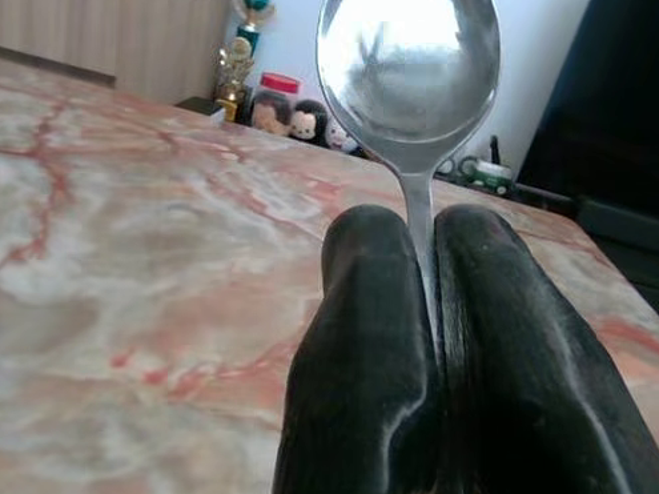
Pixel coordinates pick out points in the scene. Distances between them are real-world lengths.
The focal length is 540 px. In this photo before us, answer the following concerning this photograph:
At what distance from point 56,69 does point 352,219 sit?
0.968 metres

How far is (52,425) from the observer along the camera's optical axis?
0.248 m

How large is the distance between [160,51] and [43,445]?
92.0cm

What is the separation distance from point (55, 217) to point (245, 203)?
17.9cm

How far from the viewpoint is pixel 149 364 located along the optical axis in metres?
0.299

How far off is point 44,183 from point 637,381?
51.7 cm

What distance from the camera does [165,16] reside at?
988 millimetres

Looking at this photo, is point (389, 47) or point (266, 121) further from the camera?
point (266, 121)

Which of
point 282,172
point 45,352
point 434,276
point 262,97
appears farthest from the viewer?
point 262,97

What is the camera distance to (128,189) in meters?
0.498

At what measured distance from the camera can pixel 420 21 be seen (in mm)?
115

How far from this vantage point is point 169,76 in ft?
3.551

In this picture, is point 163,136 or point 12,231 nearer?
point 12,231

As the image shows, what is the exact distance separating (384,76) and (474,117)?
0.022 metres

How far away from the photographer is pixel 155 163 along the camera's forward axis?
0.575 meters

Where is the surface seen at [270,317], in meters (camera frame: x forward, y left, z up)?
(0.368, 0.040, -0.049)

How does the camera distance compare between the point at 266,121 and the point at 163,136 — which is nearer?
the point at 163,136

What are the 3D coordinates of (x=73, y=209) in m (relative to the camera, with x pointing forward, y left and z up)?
(0.435, 0.207, 0.030)

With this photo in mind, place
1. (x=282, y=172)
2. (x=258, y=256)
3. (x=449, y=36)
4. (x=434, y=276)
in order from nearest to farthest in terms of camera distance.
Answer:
(x=434, y=276) < (x=449, y=36) < (x=258, y=256) < (x=282, y=172)

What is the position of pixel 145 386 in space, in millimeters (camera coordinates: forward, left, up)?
(283, 96, -73)

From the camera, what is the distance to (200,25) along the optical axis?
1174 millimetres

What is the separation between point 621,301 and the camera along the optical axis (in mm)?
563

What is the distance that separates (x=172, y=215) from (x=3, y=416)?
0.250 m
